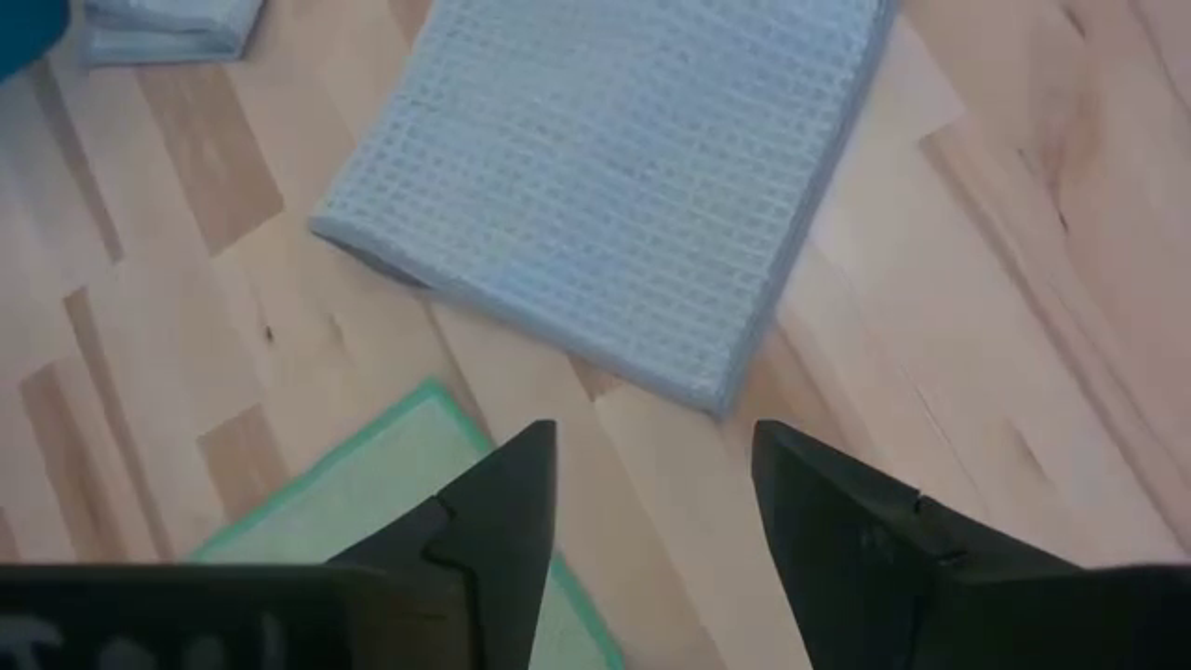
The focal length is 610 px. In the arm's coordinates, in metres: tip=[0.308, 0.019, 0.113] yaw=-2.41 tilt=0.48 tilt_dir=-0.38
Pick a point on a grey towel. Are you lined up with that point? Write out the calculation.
Grey towel: pixel (142, 30)
Spot straight below the gripper: (698, 410)
Error right in the picture ~ -0.270 m
Error up in the picture ~ 0.182 m
Picture right, in the arm's axes = (cos(yaw), sin(yaw)) = (cos(-2.41), sin(-2.41)) = (-0.744, -0.668)
Picture up, in the arm's axes = (-sin(yaw), cos(yaw)) = (0.668, -0.744)
Move = error right * picture right + error up * picture up = -0.270 * (-0.744, -0.668) + 0.182 * (0.668, -0.744) = (0.322, 0.045) m
Target = tip + move = (0.308, 0.019) + (0.322, 0.045) = (0.630, 0.064) m
Distance to move = sqrt(0.322**2 + 0.045**2) = 0.325 m
Lined up (within 0.02 m)? 0.325 >= 0.02, so no
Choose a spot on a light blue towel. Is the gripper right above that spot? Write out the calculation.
Light blue towel: pixel (585, 175)
Spot straight below the gripper: (698, 410)
Error right in the picture ~ -0.045 m
Error up in the picture ~ 0.095 m
Picture right, in the arm's axes = (cos(yaw), sin(yaw)) = (cos(-2.41), sin(-2.41)) = (-0.744, -0.668)
Picture up, in the arm's axes = (-sin(yaw), cos(yaw)) = (0.668, -0.744)
Move = error right * picture right + error up * picture up = -0.045 * (-0.744, -0.668) + 0.095 * (0.668, -0.744) = (0.097, -0.041) m
Target = tip + move = (0.308, 0.019) + (0.097, -0.041) = (0.405, -0.022) m
Distance to move = sqrt(0.097**2 + (-0.041)**2) = 0.105 m
Lined up (within 0.02 m)? 0.105 >= 0.02, so no
